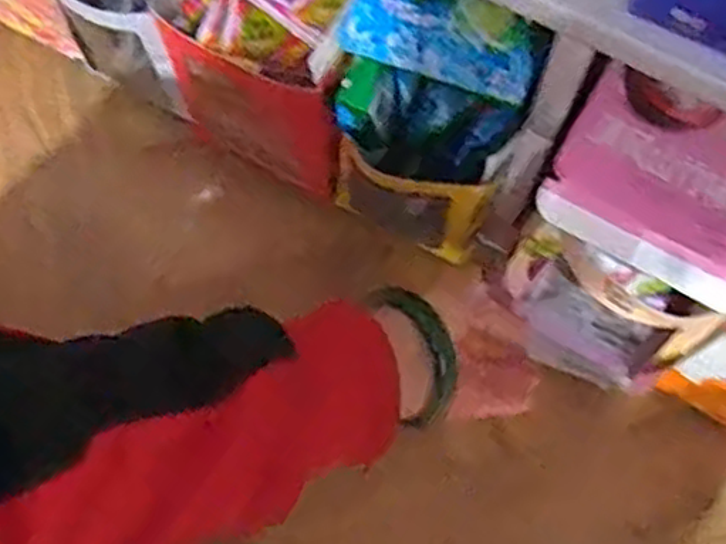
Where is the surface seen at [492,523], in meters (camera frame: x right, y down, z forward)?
(0.089, 0.172, 0.607)

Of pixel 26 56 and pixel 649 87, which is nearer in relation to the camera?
pixel 649 87

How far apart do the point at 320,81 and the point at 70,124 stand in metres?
0.284

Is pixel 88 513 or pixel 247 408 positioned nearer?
pixel 88 513

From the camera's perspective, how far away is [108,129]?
0.694m

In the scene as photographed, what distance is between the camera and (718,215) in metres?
0.441

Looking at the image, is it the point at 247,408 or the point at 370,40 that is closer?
the point at 247,408

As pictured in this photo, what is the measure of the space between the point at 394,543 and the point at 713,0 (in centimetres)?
40.8

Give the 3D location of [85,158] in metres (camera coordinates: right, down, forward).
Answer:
(-0.219, -0.090, 0.694)

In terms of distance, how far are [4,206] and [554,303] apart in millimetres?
423

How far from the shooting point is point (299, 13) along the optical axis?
0.510 metres

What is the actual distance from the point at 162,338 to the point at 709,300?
0.266 m

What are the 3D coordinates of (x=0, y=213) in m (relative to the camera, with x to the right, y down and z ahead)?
(-0.281, -0.045, 0.684)

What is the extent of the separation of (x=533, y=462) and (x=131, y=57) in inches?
16.74

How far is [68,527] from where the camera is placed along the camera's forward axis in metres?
0.273

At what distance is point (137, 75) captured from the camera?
27.17 inches

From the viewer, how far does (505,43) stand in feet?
1.446

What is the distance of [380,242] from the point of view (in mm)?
657

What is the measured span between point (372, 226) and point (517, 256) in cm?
15.7

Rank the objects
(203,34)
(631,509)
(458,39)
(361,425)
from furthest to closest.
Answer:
(631,509)
(203,34)
(458,39)
(361,425)

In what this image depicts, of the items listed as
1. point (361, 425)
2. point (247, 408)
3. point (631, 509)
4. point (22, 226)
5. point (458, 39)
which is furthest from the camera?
point (22, 226)

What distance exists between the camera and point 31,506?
0.258 m

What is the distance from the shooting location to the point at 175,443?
0.312 metres
